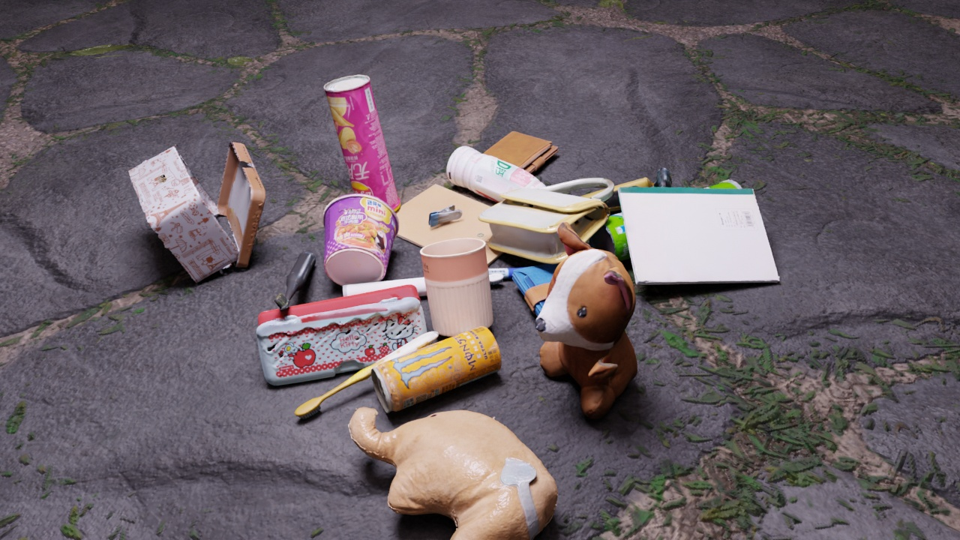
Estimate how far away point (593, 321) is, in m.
0.693
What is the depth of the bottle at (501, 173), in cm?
111.9
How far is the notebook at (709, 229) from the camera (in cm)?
95.9
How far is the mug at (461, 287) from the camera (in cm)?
88.0
